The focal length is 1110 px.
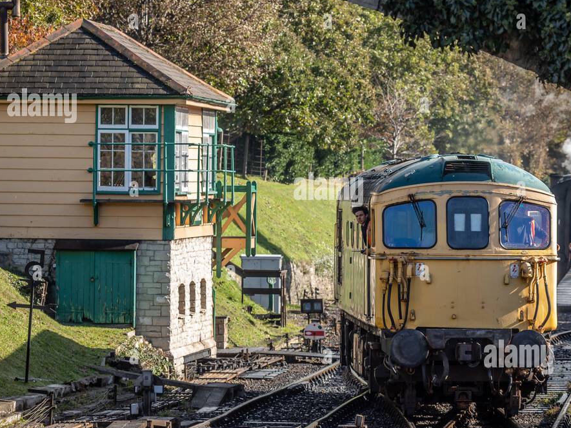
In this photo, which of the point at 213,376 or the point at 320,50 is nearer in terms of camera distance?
the point at 213,376

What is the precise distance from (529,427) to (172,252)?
9.92 m

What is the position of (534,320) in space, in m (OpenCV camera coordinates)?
(3.46, 1.48, 15.29)

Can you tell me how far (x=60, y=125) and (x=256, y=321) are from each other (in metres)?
9.04

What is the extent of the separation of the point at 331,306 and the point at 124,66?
14.1 m

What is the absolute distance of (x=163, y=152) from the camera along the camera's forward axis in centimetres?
2320

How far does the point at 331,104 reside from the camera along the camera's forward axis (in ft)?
135

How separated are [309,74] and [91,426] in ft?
91.5

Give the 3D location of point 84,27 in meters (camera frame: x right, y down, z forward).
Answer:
(-4.47, -4.15, 24.89)

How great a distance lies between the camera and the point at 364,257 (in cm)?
1681

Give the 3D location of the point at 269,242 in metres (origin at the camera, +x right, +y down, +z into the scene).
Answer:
(-0.55, 0.96, 38.08)

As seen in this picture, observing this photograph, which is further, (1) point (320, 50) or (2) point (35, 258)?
(1) point (320, 50)

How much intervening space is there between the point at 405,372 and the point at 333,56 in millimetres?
32969

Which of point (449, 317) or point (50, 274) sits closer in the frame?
point (449, 317)

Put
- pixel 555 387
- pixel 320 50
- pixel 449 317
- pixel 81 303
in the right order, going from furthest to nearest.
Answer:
pixel 320 50 > pixel 81 303 > pixel 555 387 > pixel 449 317

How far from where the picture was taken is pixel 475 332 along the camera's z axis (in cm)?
1518

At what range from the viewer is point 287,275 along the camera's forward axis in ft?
118

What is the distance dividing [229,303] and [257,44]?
29.7ft

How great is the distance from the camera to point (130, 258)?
76.8ft

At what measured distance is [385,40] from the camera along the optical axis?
5340 cm

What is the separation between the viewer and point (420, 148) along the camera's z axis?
58.7 metres

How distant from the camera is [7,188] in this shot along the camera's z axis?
23701 mm

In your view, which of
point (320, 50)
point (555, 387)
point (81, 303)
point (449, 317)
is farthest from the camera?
point (320, 50)
